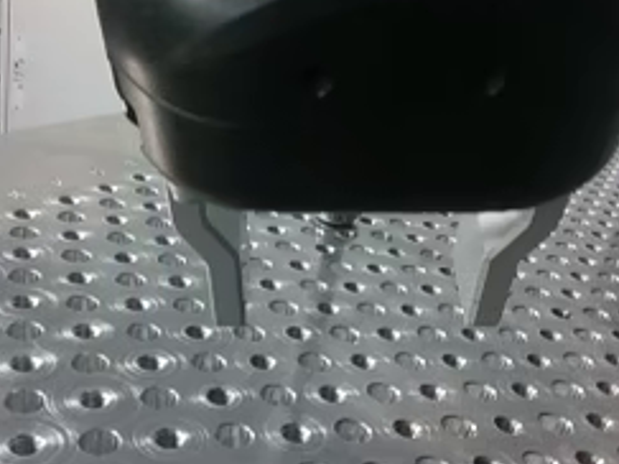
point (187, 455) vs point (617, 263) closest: Point (187, 455).
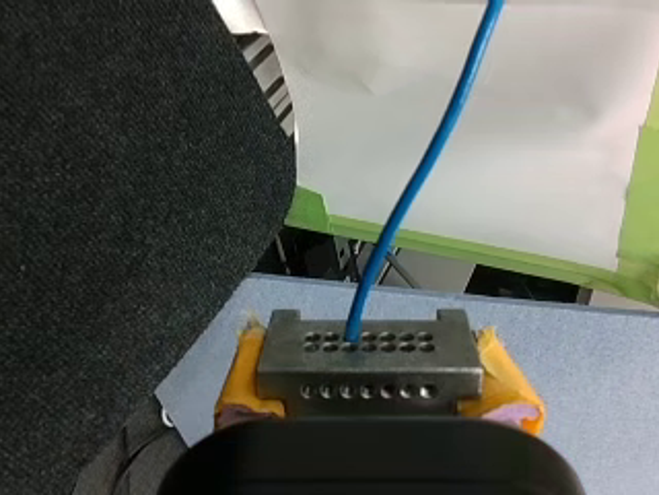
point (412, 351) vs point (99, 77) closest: Point (412, 351).
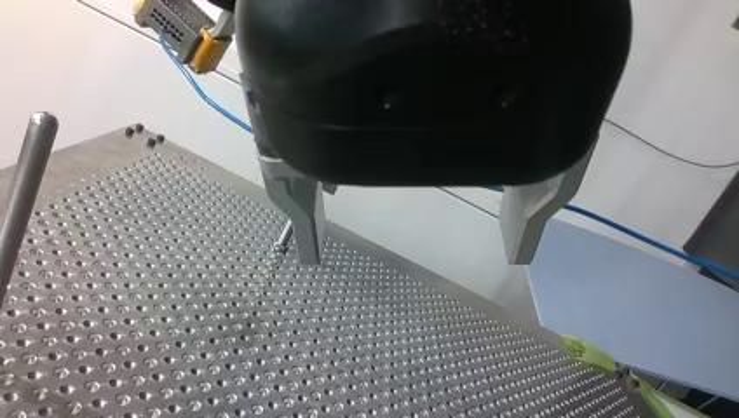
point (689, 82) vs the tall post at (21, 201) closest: The tall post at (21, 201).
